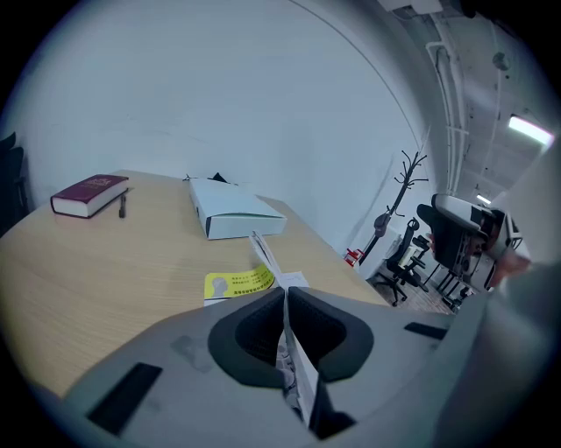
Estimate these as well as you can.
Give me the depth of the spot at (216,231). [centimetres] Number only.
27
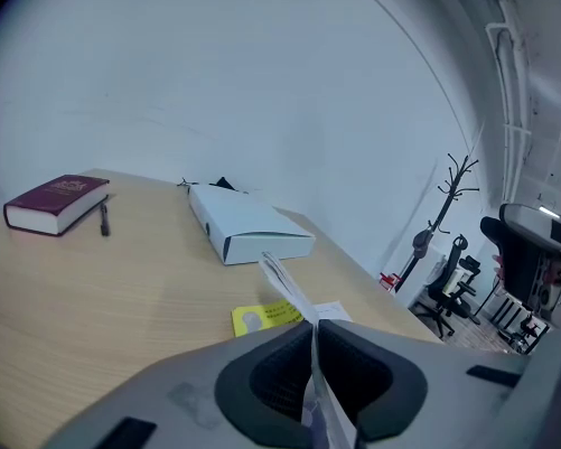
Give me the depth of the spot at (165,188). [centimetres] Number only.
56
